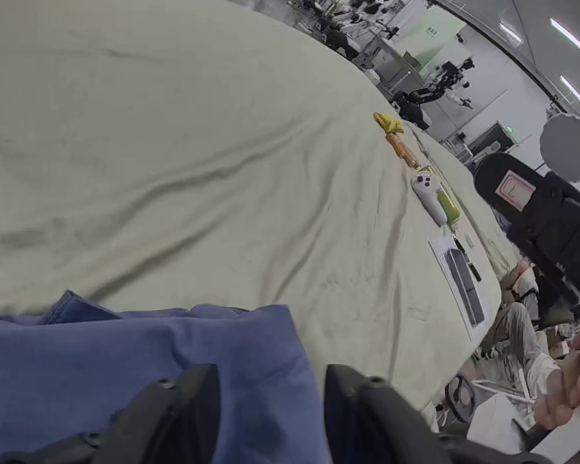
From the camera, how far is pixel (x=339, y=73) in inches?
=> 32.7 inches
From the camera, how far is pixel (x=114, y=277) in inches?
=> 6.9 inches
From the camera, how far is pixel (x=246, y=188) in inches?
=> 11.8 inches
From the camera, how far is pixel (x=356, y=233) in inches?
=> 14.9 inches
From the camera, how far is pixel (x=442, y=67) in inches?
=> 136.3 inches
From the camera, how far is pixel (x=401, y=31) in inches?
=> 207.7 inches
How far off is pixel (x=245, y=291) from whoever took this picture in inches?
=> 9.3 inches
